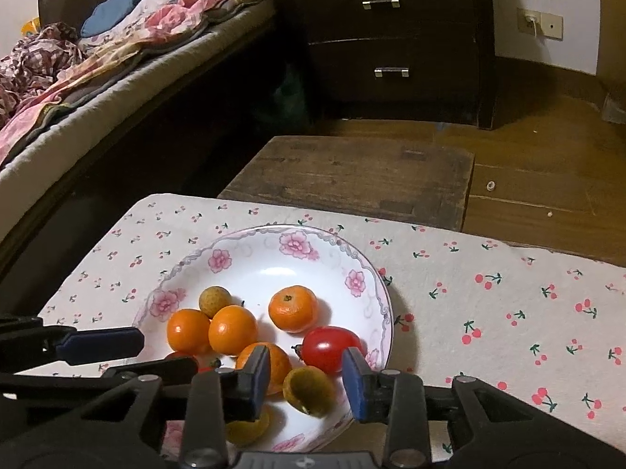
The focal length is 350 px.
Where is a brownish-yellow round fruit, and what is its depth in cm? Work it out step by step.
Pixel: (214, 298)
Edges: (200, 309), (226, 290)
Apparent size = √((226 - 200)² + (309 - 290)²) = 32 px
Real size ≈ 2.5 cm
Distance from the camera = focal length · real size / apparent size = 350 · 2.5 / 32 = 27.3 cm
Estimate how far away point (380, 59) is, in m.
0.793
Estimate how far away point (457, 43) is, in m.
0.675
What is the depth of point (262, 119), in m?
0.822
